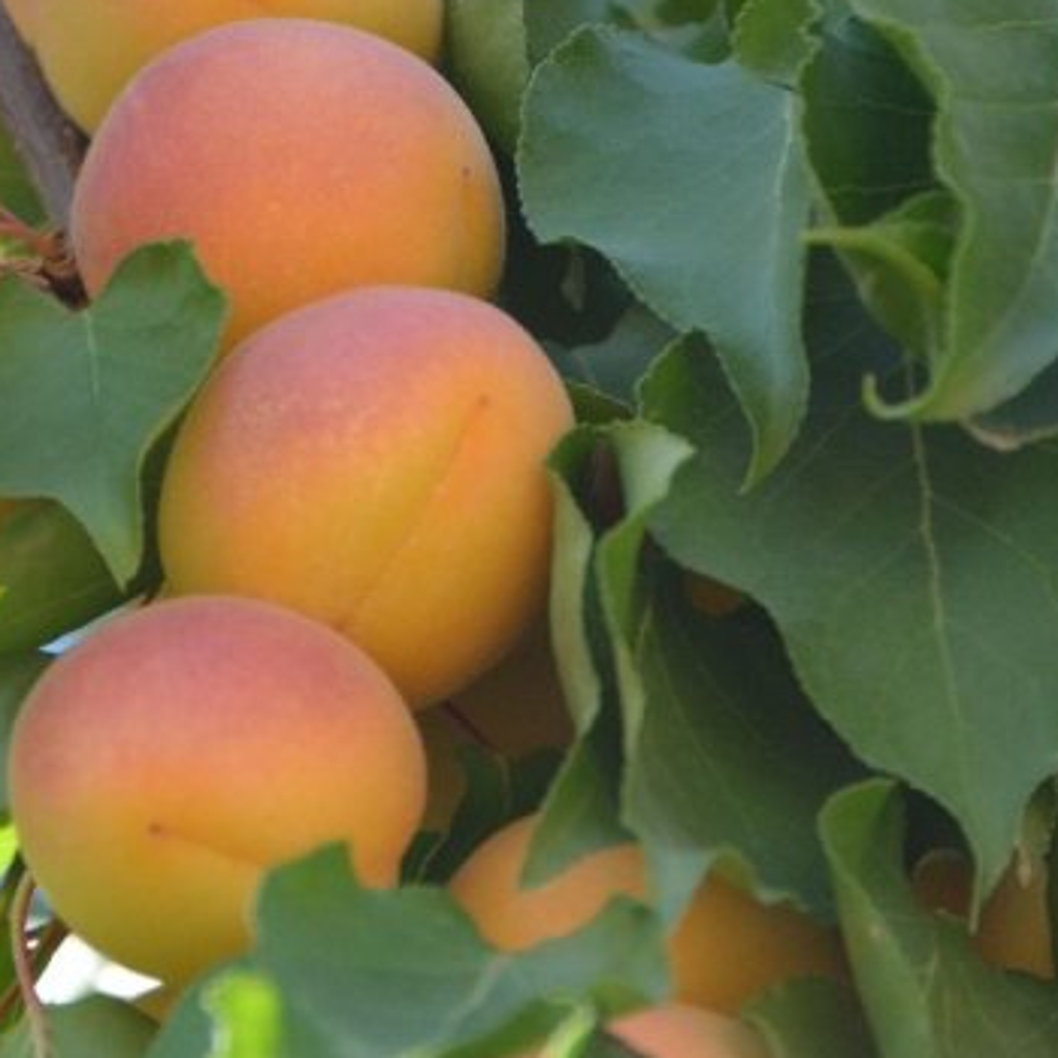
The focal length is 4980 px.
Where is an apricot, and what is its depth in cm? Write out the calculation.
Location: (291, 170)
Edge pixels: (89, 155), (497, 182)
Size in the image = sqrt((497 - 89)**2 + (182 - 155)**2) = 409 px
Real size ~ 4.4 cm
Depth = focal length * real size / size in the image = 4980 * 4.4 / 409 = 53.6 cm
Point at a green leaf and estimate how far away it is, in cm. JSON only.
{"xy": [920, 575], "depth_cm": 50.0}
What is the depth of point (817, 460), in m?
0.511
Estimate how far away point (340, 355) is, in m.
0.509
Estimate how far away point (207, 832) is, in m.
0.482
